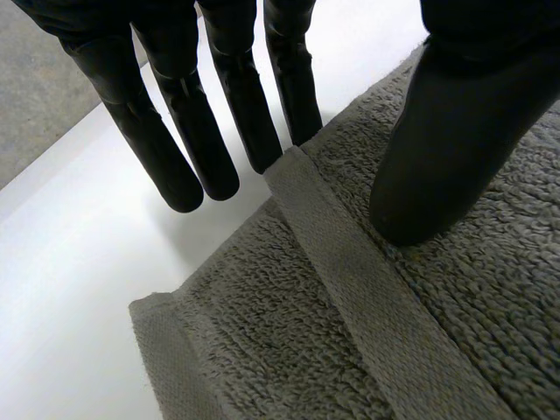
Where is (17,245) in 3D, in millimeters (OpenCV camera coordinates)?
(-217, 27, 281)

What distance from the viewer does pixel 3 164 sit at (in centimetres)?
45.6

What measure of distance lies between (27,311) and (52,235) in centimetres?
7.3

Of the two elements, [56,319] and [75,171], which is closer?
[56,319]

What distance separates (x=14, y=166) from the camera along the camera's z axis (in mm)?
463

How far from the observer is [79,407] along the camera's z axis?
0.128 m

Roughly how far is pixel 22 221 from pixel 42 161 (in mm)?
156

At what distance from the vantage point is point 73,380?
0.139 m

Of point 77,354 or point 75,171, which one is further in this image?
point 75,171

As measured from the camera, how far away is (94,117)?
1.459 feet

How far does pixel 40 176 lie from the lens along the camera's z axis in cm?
38.8

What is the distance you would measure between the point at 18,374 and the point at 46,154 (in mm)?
375

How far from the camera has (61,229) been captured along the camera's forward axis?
0.251m

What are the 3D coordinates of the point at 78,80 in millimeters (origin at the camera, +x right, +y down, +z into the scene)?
(-280, -183, 471)

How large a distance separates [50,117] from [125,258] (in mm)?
403

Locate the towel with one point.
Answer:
[420, 342]

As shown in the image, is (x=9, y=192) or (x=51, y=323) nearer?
(x=51, y=323)

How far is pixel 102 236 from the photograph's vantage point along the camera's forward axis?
0.686 ft
